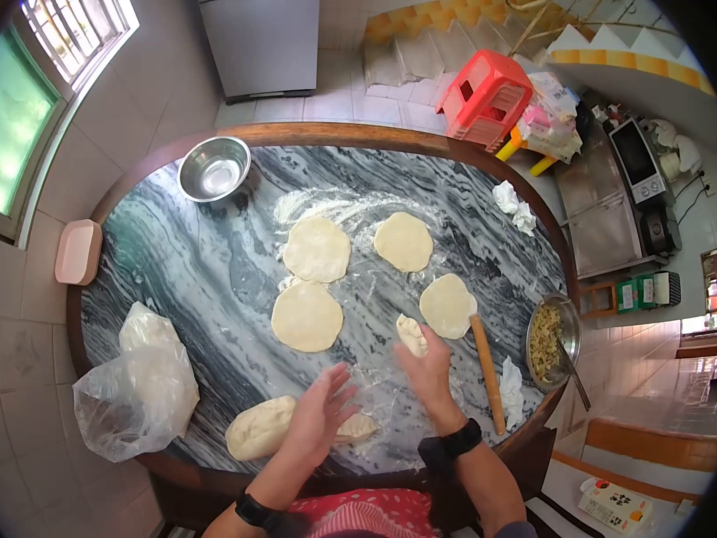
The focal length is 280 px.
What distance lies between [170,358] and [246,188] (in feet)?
1.15

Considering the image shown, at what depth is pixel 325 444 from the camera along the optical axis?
292 mm

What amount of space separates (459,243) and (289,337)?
387 millimetres

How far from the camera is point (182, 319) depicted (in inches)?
17.08

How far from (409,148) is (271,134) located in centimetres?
31.2

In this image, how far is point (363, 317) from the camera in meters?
0.49

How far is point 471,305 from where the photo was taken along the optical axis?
52.7cm

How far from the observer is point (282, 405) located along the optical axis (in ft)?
1.33

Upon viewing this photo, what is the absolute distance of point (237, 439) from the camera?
1.188ft

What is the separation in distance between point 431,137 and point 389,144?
0.410ft

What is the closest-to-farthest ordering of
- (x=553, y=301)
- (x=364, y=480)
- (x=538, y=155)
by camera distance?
1. (x=364, y=480)
2. (x=553, y=301)
3. (x=538, y=155)

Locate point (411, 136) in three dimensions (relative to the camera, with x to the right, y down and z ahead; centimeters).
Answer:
(13.1, -31.6, 59.9)

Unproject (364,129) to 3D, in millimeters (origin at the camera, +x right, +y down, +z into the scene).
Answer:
(18, -325, 582)

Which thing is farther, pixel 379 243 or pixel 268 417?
pixel 379 243

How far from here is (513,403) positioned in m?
0.49

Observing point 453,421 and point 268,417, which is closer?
point 453,421

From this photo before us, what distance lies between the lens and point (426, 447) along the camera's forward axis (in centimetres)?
29.8

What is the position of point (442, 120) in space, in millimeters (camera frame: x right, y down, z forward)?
(615, -1072, 1726)

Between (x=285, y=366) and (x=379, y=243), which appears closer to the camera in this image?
(x=285, y=366)

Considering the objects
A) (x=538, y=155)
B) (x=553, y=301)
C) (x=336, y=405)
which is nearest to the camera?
(x=336, y=405)

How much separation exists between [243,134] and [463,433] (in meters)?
0.70

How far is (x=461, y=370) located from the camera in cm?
49.8

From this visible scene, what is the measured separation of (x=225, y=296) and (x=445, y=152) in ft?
1.92
